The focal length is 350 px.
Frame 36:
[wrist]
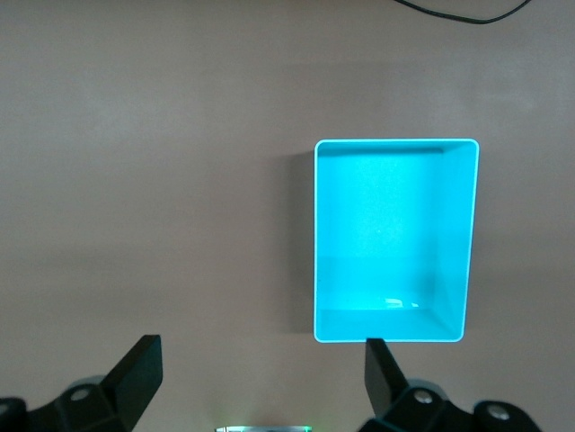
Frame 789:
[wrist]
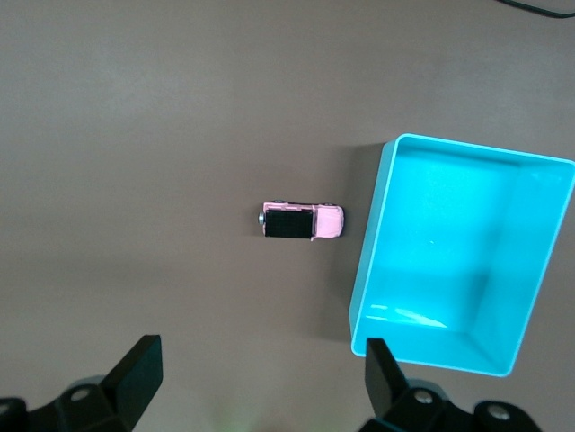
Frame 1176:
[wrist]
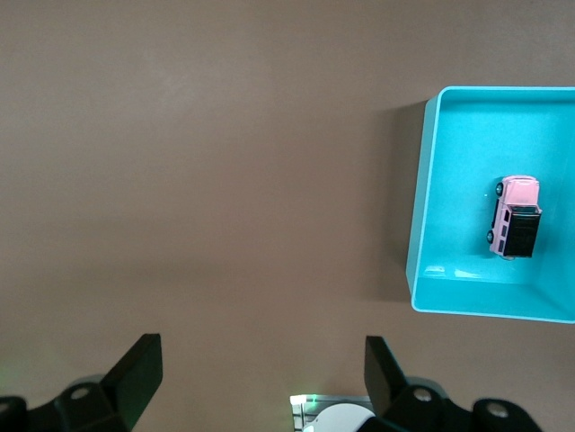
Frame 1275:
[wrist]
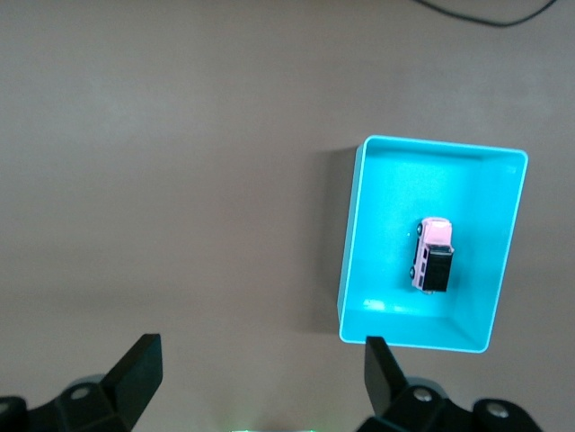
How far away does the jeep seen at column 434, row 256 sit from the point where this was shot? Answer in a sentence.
In camera coordinates, the jeep seen at column 434, row 256 has a depth of 56.4 cm.

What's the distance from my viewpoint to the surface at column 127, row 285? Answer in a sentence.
The estimated depth of the surface at column 127, row 285 from the camera is 61.4 cm.

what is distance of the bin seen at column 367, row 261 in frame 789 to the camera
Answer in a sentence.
As far as I can tell, the bin seen at column 367, row 261 in frame 789 is 47.2 cm from the camera.

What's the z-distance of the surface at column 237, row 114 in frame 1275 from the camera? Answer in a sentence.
The estimated depth of the surface at column 237, row 114 in frame 1275 from the camera is 56.7 cm.

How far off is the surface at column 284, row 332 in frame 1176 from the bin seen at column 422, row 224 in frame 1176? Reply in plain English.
Straight-line distance, the bin seen at column 422, row 224 in frame 1176 to the surface at column 284, row 332 in frame 1176: 33.2 cm.

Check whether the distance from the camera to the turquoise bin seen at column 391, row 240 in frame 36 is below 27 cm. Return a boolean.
False

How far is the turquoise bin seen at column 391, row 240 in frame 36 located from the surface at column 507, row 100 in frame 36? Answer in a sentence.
The turquoise bin seen at column 391, row 240 in frame 36 and the surface at column 507, row 100 in frame 36 are 29.9 cm apart.

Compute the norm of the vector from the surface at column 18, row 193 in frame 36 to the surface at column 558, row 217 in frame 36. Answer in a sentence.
From the surface at column 18, row 193 in frame 36 to the surface at column 558, row 217 in frame 36 it is 94.6 cm.

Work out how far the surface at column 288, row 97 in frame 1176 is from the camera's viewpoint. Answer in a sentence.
The surface at column 288, row 97 in frame 1176 sits 54.2 cm from the camera.

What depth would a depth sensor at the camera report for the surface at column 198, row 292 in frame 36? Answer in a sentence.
The surface at column 198, row 292 in frame 36 lies at roughly 63.3 cm from the camera.

